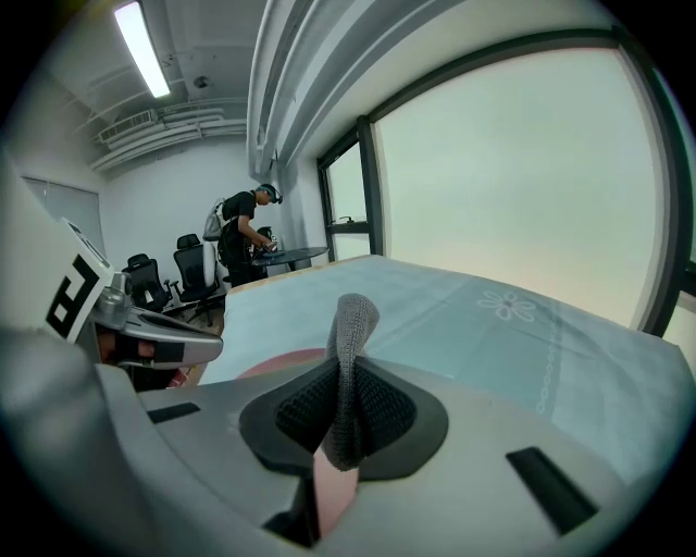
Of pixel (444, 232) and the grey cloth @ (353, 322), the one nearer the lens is the grey cloth @ (353, 322).
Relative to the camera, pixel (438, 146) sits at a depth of 0.68 meters.
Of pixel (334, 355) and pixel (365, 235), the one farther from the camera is pixel (365, 235).
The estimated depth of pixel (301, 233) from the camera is 2.05 meters.
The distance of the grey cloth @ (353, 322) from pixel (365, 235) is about 1.45 meters.
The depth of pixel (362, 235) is 1.54 meters.
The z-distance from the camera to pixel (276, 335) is 0.32 meters.
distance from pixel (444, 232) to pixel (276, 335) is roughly 0.94 meters
